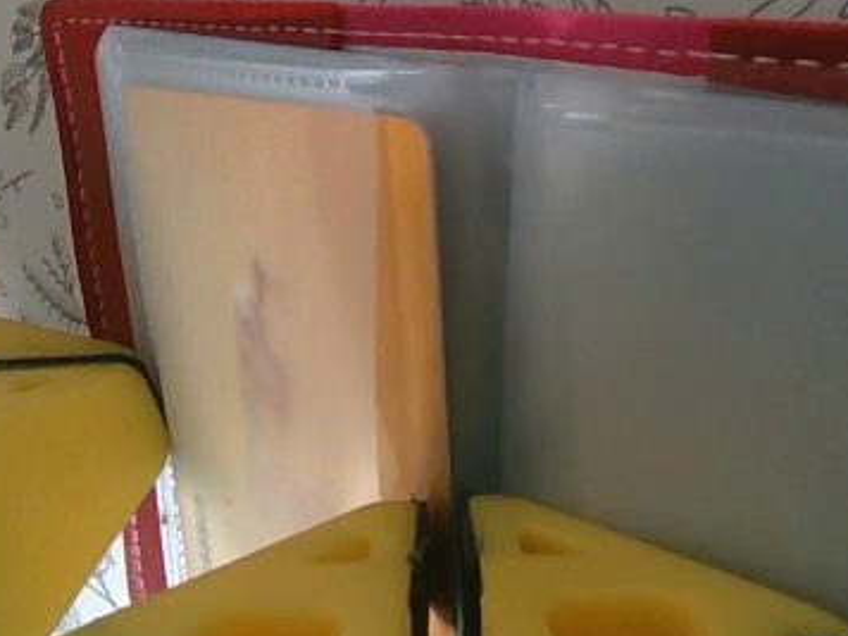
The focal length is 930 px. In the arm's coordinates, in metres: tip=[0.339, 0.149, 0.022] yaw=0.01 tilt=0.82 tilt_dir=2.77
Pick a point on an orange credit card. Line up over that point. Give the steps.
Orange credit card: pixel (270, 310)
Going straight down, the gripper lands at: (510, 504)
Offset right in the picture ≈ -0.023 m
Offset up in the picture ≈ 0.020 m
Picture right, in the arm's axes = (cos(yaw), sin(yaw)) = (cos(0.01), sin(0.01)) = (1.000, 0.010)
Picture up, in the arm's axes = (-sin(yaw), cos(yaw)) = (-0.010, 1.000)
Move = offset right × picture right + offset up × picture up = -0.023 × (1.000, 0.010) + 0.020 × (-0.010, 1.000) = (-0.023, 0.020) m
Target = tip + move = (0.339, 0.149) + (-0.023, 0.020) = (0.316, 0.169) m
Distance to move = √((-0.023)² + 0.020²) = 0.030 m
Lined up before the move (within 0.02 m)? 0.030 ≥ 0.02, so no
